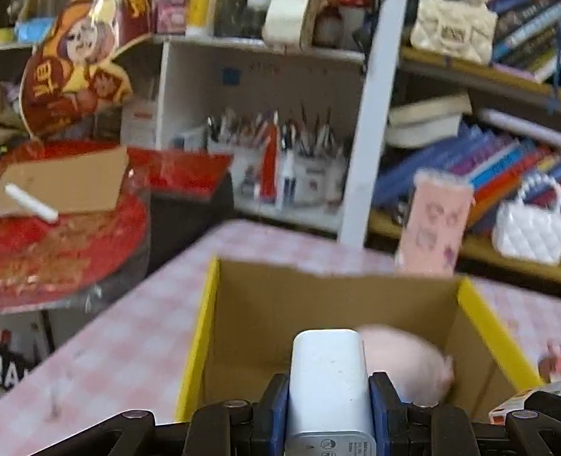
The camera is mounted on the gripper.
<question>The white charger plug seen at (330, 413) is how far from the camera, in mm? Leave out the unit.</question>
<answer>115</answer>
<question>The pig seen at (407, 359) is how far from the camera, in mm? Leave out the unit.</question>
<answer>362</answer>
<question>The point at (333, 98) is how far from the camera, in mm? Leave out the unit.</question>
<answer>960</answer>
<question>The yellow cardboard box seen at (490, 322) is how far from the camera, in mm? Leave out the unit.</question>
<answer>344</answer>
